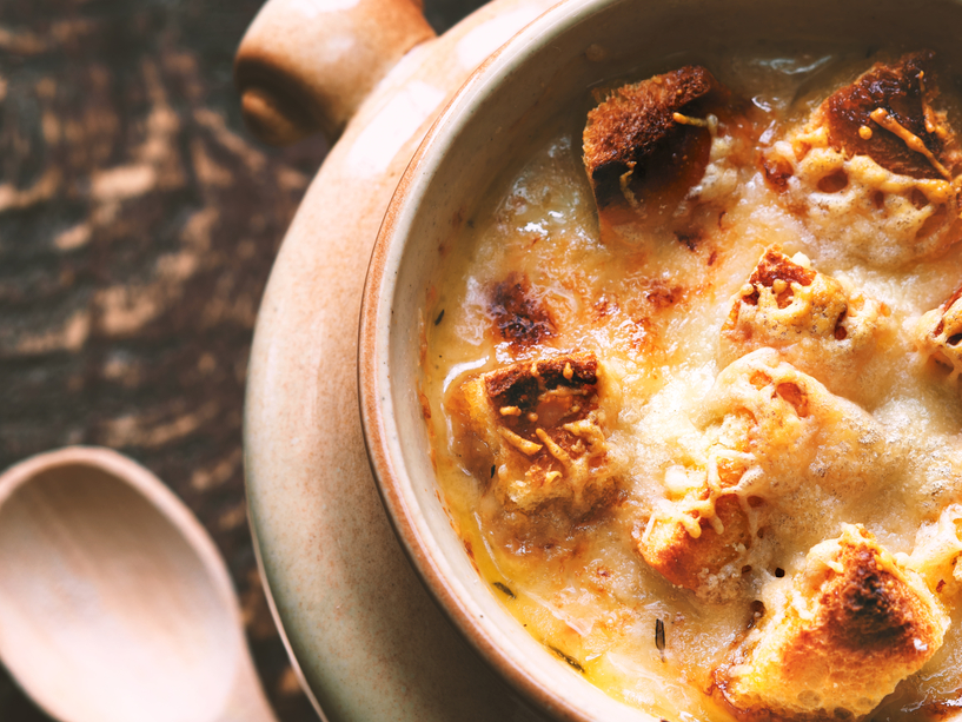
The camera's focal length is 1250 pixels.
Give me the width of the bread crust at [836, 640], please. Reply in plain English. A gripper closing on the bread crust at [836, 640] needs an opening of about 2 centimeters.
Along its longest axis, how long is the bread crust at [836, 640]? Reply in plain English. The object referred to as the bread crust at [836, 640] is roughly 3 centimeters long.
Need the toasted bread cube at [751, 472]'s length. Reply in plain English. Based on the photo, the length of the toasted bread cube at [751, 472] is estimated at 3 centimeters.
